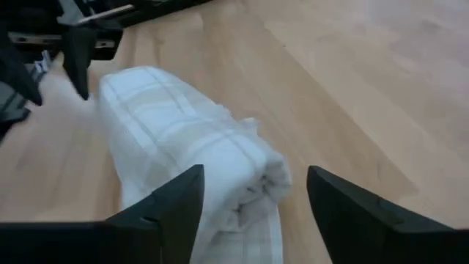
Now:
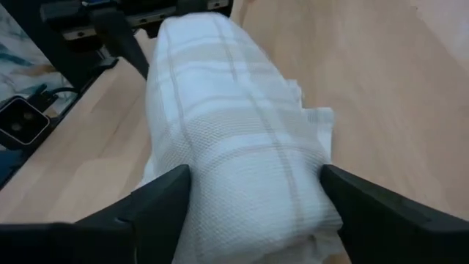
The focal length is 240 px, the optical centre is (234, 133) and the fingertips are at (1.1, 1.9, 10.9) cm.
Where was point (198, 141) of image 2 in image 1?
[174, 150]
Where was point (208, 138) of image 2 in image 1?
[181, 147]
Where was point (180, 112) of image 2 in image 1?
[152, 138]
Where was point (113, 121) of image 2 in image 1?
[51, 172]
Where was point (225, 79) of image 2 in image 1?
[175, 111]
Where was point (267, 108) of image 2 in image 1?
[212, 121]
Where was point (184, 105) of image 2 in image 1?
[154, 133]
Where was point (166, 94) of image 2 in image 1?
[134, 130]
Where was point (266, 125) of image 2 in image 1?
[215, 128]
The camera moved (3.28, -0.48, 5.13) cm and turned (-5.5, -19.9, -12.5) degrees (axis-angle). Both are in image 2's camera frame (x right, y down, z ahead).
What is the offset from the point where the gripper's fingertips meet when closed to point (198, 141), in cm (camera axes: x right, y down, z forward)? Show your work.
Match in image 1: (174, 150)
Lens distortion: small
Corrected for the turn = (174, 150) rotated by (5.5, 19.9, 12.5) degrees = (258, 123)
Disparity in x = 258 - 198 = 60 px
Pixels from centre = 258 - 234 = 24 px
Depth = (focal length · move right - pixels from centre · move ahead) / disparity = (240 · 3.28 - 24 · 5.13) / 60 = (787.2 - 123.12) / 60 = 664.08 / 60 = 11.1 cm
Right of the camera = (x - centre x) · depth / focal length = (198 - 234) · 11.1 / 240 = -1.7 cm
Down from the camera = (y - centre y) · depth / focal length = (141 - 133) · 11.1 / 240 = 0.4 cm
Offset = (right, down, depth) - fingertips = (-1.7, 0.4, 11.1) - (1.1, 1.9, 10.9) = (-2.8, -1.5, 0.2) cm
Between the fingers? maybe
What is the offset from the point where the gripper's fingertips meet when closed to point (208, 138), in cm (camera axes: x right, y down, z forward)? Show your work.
Match in image 1: (181, 147)
Lens distortion: small
Corrected for the turn = (181, 147) rotated by (5.5, 19.9, 12.5) degrees = (266, 121)
Disparity in x = 266 - 208 = 58 px
Pixels from centre = 266 - 234 = 32 px
Depth = (focal length · move right - pixels from centre · move ahead) / disparity = (240 · 3.28 - 32 · 5.13) / 58 = (787.2 - 164.16) / 58 = 623.04 / 58 = 10.7 cm
Right of the camera = (x - centre x) · depth / focal length = (208 - 234) · 10.7 / 240 = -1.2 cm
Down from the camera = (y - centre y) · depth / focal length = (138 - 133) · 10.7 / 240 = 0.2 cm
Offset = (right, down, depth) - fingertips = (-1.2, 0.2, 10.7) - (1.1, 1.9, 10.9) = (-2.3, -1.7, -0.2) cm
Between the fingers? maybe
